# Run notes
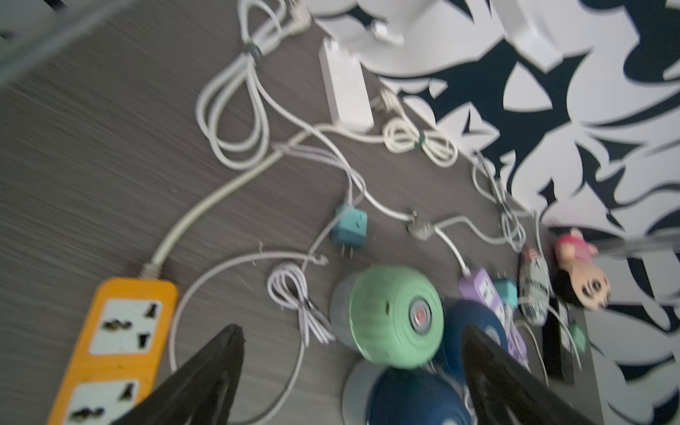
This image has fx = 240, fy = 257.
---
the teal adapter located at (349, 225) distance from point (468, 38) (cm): 36.9
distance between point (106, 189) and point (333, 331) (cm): 26.1
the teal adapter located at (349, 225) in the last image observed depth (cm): 30.7
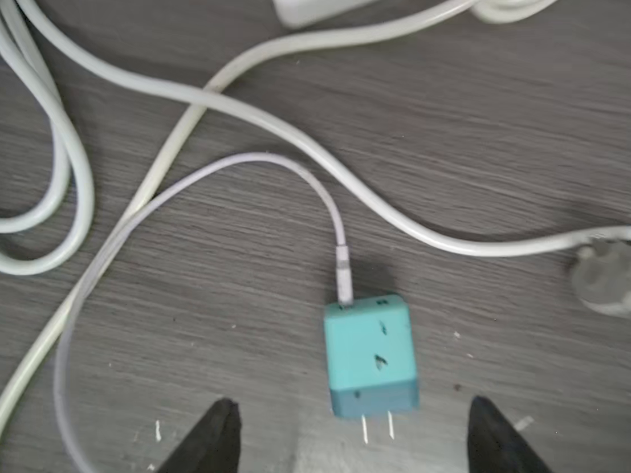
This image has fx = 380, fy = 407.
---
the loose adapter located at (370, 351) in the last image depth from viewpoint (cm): 17.4
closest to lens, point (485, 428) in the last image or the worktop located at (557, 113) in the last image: point (485, 428) in the last image
